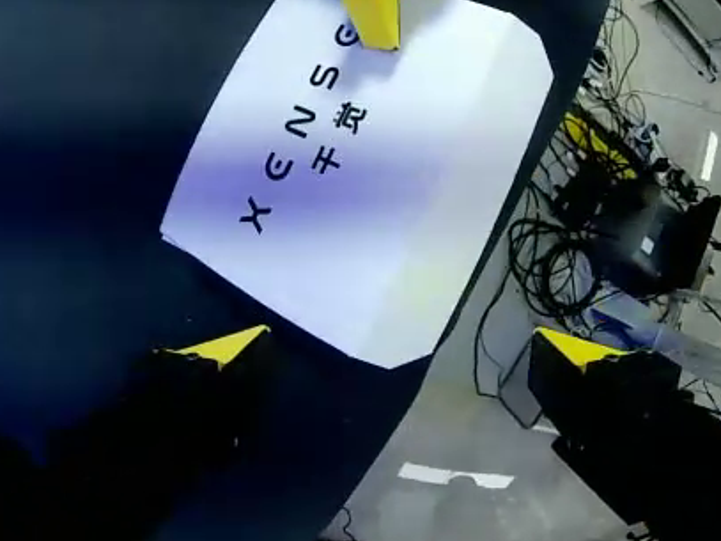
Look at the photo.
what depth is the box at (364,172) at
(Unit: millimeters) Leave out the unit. 172
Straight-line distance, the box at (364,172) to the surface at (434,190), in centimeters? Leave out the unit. 3.4
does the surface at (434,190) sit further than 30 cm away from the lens No
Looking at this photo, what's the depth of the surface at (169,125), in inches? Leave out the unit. 9.0
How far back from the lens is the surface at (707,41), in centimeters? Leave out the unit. 88.1
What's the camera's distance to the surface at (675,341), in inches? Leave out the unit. 28.4
